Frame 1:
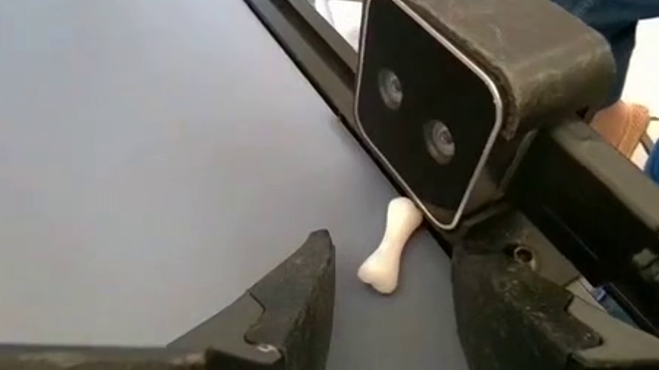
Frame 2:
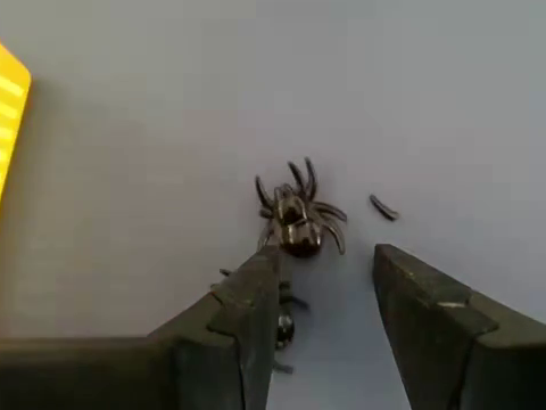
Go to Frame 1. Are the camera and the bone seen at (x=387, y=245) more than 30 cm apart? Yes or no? No
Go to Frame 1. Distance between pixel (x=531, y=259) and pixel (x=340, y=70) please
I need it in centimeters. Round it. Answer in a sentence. The actual distance between pixel (x=531, y=259) and pixel (x=340, y=70) is close to 9 cm.
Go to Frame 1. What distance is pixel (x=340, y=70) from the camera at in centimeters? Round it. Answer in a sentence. Judging by eye, pixel (x=340, y=70) is 16 cm from the camera.
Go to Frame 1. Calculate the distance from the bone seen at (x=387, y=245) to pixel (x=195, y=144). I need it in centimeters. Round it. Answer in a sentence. The segment joining the bone seen at (x=387, y=245) and pixel (x=195, y=144) has a length of 7 cm.
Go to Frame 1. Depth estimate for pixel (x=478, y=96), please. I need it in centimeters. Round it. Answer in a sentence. The distance between the lens and pixel (x=478, y=96) is 8 cm.
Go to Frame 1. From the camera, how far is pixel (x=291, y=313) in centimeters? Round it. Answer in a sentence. The camera sees pixel (x=291, y=313) at a depth of 7 cm.
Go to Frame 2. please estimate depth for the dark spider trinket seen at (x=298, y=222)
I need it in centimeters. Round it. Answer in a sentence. The dark spider trinket seen at (x=298, y=222) appears at a camera distance of 11 cm.
